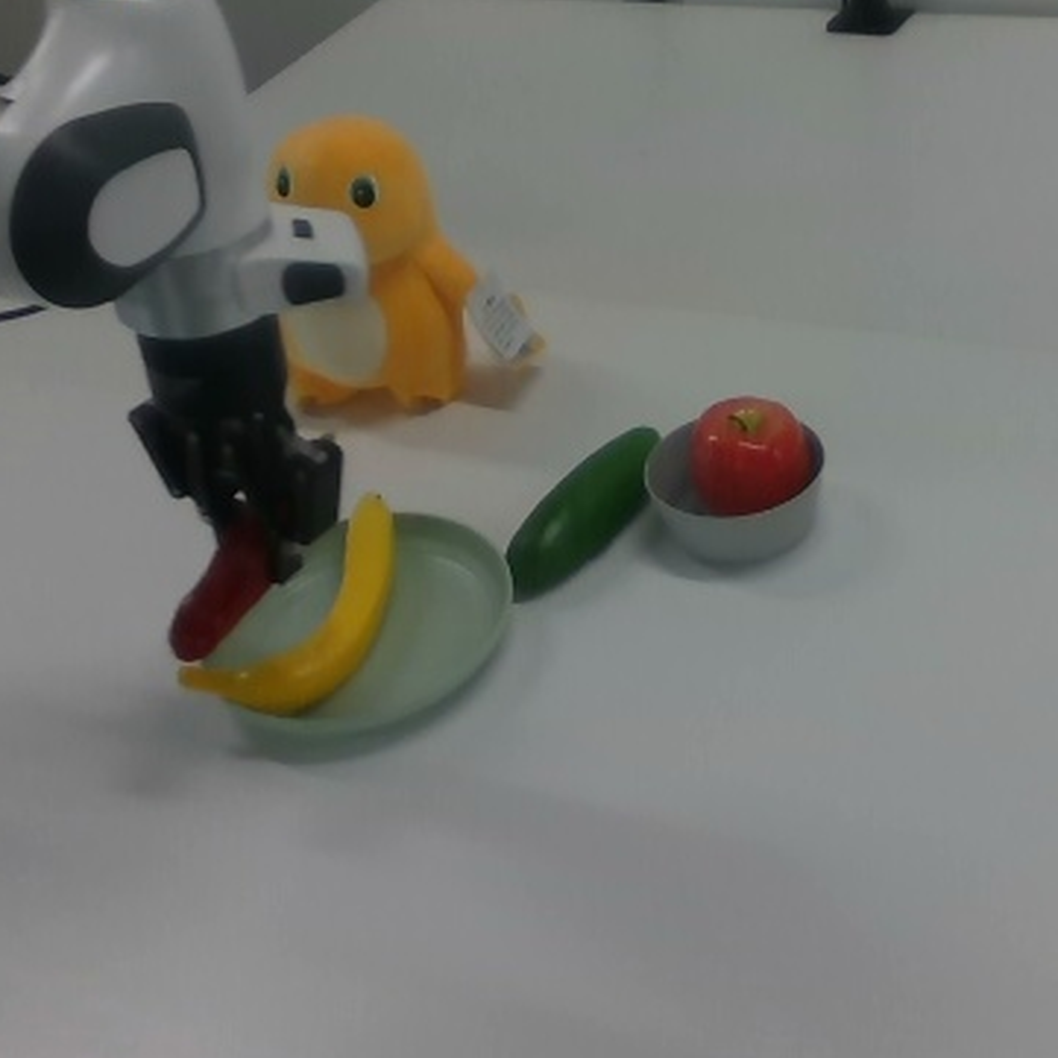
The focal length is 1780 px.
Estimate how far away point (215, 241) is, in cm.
88.8
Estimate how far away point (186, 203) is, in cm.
83.2
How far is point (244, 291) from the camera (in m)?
0.901
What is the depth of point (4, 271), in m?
0.786
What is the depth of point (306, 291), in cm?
91.7
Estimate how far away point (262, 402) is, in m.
0.947
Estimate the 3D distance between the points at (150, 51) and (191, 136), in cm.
4.4
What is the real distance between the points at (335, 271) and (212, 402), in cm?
9.7
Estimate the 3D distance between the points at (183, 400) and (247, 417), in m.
0.037
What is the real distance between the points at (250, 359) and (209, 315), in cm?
4.1
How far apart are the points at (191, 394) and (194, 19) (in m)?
0.201
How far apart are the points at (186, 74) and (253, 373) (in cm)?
17.1
